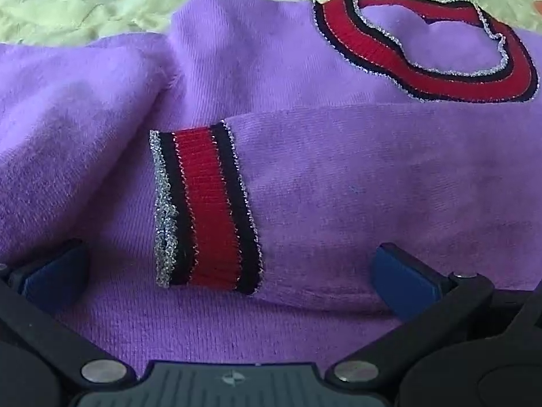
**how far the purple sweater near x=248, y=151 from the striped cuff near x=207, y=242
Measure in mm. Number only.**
44

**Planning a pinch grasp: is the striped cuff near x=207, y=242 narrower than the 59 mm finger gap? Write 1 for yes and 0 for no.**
1

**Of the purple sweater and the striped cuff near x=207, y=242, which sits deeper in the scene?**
purple sweater

